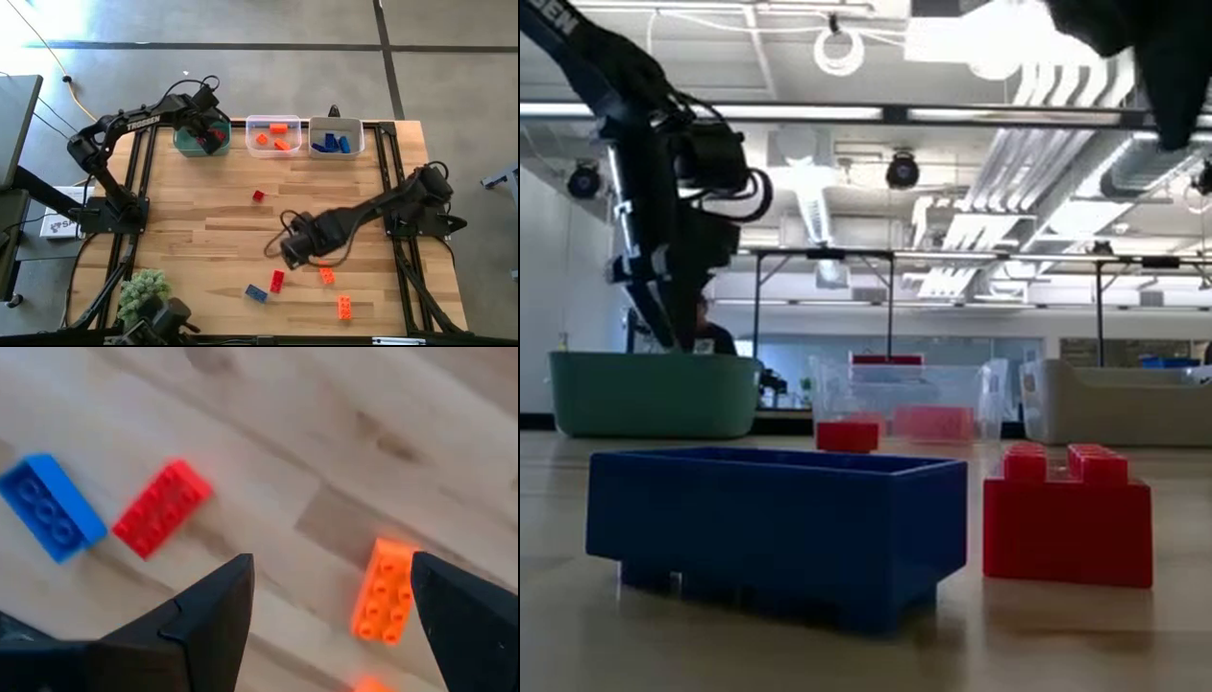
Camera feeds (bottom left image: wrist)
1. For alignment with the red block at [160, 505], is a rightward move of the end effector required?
No
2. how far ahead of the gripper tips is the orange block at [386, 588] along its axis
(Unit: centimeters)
About 9.6 centimeters.
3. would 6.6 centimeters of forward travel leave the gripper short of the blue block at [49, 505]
Yes
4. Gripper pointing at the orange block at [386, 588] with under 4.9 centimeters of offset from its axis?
No
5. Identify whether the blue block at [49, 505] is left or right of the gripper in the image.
For the blue block at [49, 505], it's left.
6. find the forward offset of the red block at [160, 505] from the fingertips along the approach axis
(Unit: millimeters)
113 millimeters along the approach axis.
